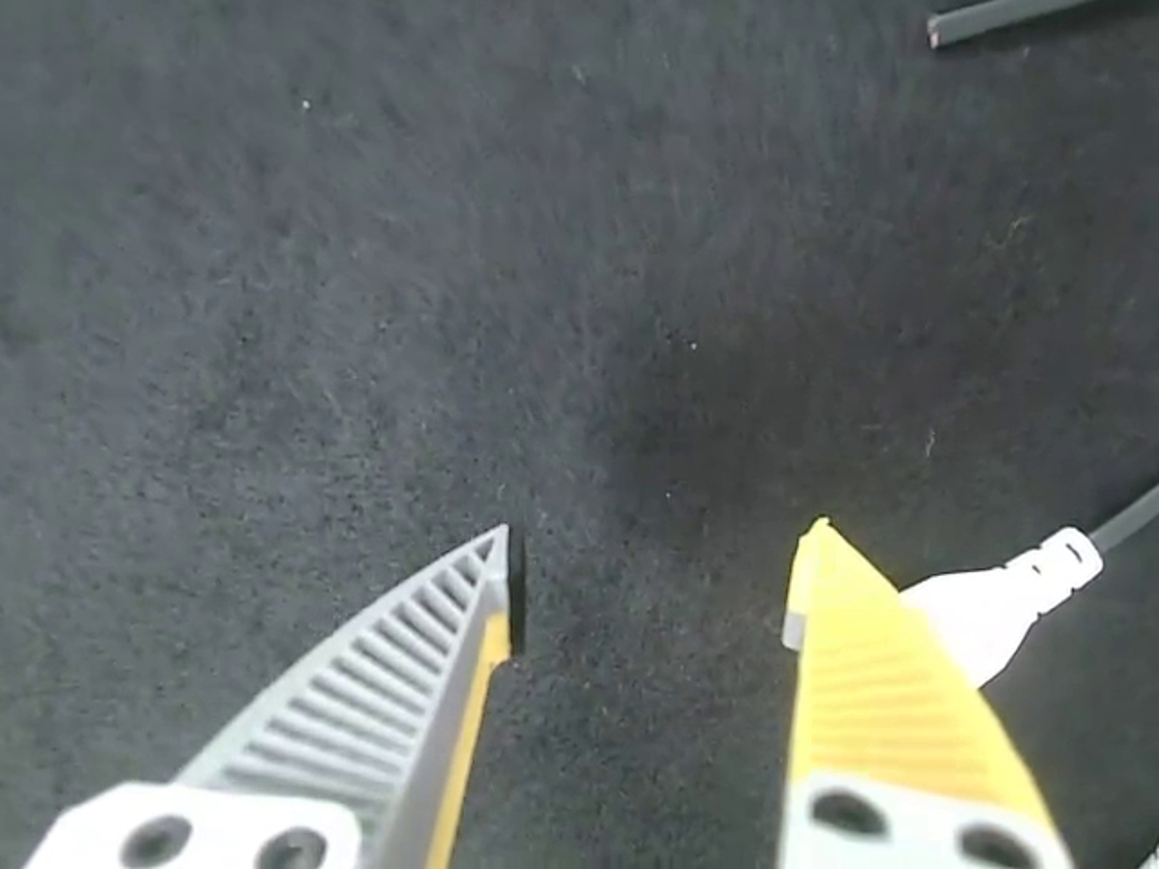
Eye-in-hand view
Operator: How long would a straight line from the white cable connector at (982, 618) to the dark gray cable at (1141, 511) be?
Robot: approx. 3.5 cm
